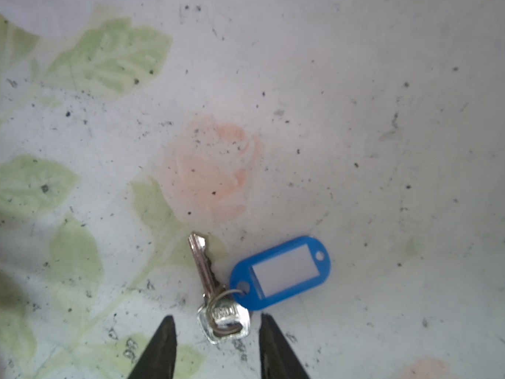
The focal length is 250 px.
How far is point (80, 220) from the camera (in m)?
0.12
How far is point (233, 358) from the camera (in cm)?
12.7
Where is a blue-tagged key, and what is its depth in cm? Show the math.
Position in the image: (282, 272)
Opposite edges: (239, 289), (327, 253)
Size in the image = √((327 - 239)² + (289 - 253)²) = 95 px
True size ≈ 4.6 cm
Distance from the camera = focal length · true size / size in the image = 250 · 4.6 / 95 = 12.1 cm
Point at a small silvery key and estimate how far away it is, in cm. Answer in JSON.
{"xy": [223, 316], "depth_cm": 12.2}
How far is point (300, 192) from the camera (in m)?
0.12
